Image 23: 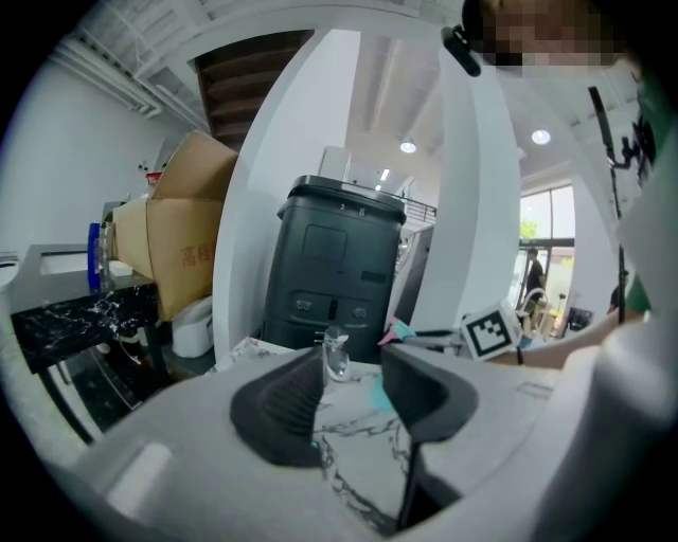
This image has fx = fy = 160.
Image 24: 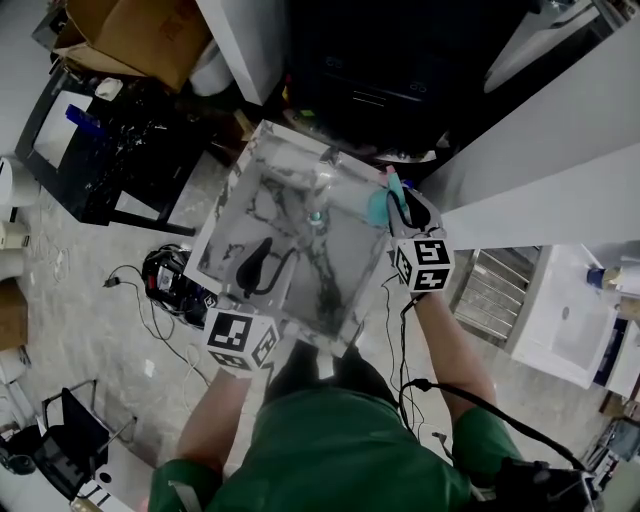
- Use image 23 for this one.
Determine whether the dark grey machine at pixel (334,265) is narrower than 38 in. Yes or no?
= Yes.
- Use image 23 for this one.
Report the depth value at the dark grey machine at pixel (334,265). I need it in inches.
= 23.7
